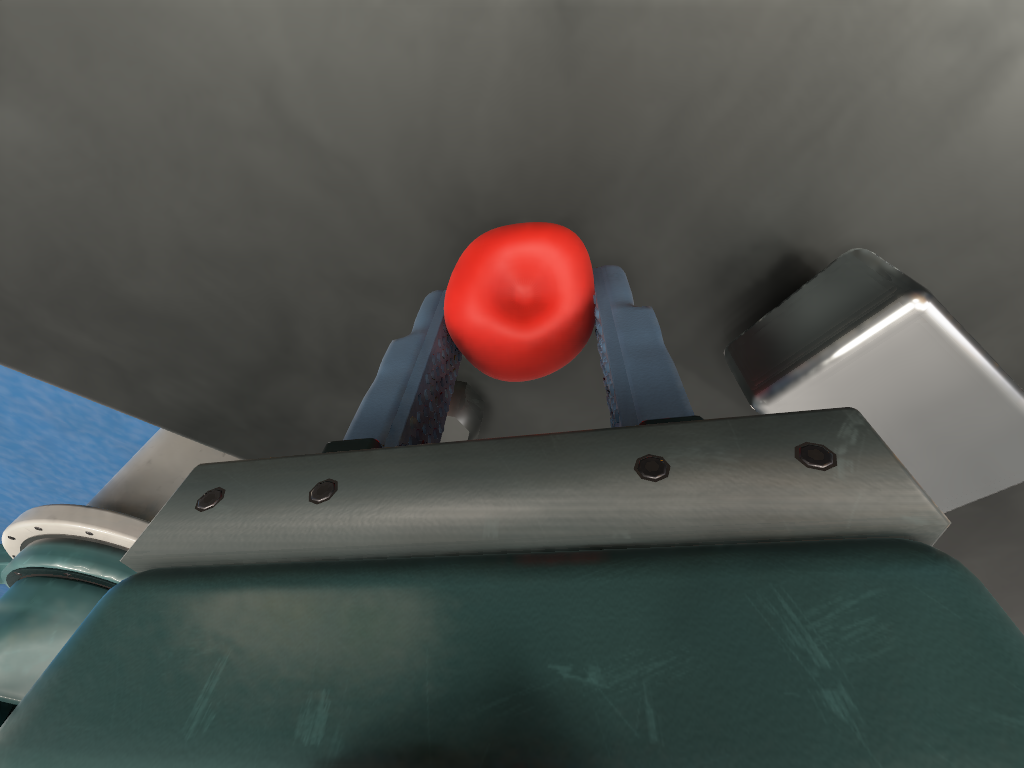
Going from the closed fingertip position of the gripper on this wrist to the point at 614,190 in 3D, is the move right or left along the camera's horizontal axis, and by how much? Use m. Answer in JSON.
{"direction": "right", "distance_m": 0.035}

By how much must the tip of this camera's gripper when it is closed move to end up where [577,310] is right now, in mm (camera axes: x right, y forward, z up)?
(14, -29, -7)

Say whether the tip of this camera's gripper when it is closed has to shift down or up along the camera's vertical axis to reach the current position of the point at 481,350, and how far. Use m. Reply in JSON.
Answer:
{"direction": "down", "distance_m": 0.019}

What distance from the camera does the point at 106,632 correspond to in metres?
0.05

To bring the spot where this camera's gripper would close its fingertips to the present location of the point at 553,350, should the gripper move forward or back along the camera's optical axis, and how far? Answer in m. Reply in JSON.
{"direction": "back", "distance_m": 0.026}

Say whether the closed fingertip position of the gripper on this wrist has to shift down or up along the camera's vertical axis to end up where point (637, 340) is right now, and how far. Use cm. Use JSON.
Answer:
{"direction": "down", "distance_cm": 1.8}

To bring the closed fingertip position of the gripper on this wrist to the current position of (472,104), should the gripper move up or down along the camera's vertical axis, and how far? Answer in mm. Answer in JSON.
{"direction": "up", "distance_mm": 69}

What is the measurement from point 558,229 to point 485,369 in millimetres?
47

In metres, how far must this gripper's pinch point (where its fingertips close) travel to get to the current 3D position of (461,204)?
0.05

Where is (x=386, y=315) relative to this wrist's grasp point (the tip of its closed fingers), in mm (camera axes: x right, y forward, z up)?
(-66, 56, 5)

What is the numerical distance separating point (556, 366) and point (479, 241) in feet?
0.14

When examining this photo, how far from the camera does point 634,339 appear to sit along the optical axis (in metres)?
0.10

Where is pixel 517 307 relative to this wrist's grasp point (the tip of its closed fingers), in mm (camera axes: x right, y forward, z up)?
(-3, -27, -6)

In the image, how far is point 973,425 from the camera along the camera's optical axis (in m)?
0.15

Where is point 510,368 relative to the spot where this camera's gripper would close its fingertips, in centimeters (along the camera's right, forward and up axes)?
(-0.5, -2.2, -2.4)

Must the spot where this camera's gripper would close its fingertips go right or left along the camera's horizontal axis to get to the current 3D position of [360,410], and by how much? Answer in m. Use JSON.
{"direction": "left", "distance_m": 0.041}

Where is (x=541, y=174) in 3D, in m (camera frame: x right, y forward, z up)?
(0.011, 0.162, 0.080)

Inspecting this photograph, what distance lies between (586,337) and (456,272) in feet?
0.14

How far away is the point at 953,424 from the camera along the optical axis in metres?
0.15

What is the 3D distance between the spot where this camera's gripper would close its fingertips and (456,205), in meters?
0.06
